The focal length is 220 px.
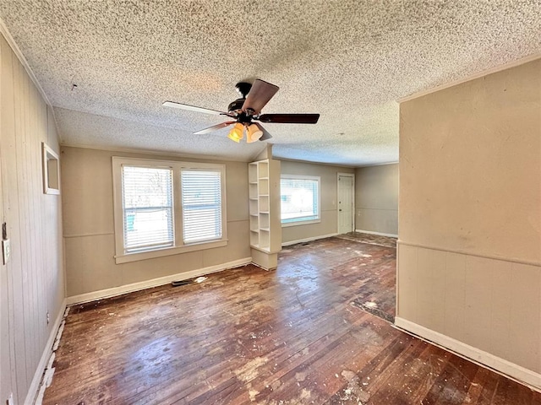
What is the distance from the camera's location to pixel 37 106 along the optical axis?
73.2 inches

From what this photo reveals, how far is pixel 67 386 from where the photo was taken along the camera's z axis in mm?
1656

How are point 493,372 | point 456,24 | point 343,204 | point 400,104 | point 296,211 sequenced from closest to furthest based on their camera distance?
point 456,24, point 493,372, point 400,104, point 296,211, point 343,204

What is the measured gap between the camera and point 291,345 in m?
2.08

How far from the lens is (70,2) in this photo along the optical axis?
1054mm

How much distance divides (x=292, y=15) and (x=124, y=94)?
5.62 ft

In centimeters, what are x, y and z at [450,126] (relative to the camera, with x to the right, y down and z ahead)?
(158, -67, 194)

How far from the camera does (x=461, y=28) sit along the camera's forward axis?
4.16ft

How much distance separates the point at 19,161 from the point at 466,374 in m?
3.54

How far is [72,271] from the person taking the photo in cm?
296

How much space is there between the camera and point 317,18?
1174 mm

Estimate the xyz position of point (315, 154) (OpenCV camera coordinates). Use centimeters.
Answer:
(109, -115, 538)

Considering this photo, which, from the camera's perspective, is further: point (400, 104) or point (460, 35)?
point (400, 104)

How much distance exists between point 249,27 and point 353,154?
4.68 meters

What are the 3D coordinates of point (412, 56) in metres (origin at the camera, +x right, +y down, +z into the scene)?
(0.99, -1.01, 1.55)

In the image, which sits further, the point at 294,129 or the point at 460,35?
the point at 294,129

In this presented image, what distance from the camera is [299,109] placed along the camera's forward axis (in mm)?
2504

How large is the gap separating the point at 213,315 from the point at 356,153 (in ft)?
14.9

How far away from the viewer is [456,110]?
1.91m

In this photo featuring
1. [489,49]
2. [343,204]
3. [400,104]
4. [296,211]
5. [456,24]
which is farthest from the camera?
[343,204]

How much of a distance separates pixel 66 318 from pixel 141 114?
8.23 feet

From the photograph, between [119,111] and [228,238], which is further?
[228,238]

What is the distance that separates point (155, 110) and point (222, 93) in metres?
0.91
